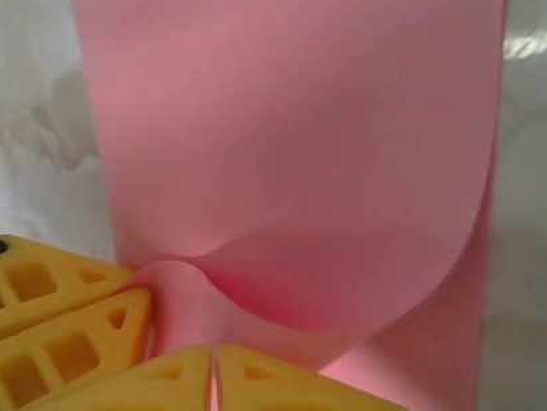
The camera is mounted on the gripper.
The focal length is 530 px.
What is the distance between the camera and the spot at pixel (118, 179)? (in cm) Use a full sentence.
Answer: From the lens, the spot at pixel (118, 179) is about 13.1 cm away.
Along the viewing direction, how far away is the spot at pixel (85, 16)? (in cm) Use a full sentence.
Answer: Along the camera's viewing axis, the spot at pixel (85, 16) is 12.1 cm out.
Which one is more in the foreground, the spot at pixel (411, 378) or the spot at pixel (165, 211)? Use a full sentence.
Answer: Between the spot at pixel (411, 378) and the spot at pixel (165, 211), the one more in the foreground is the spot at pixel (411, 378).
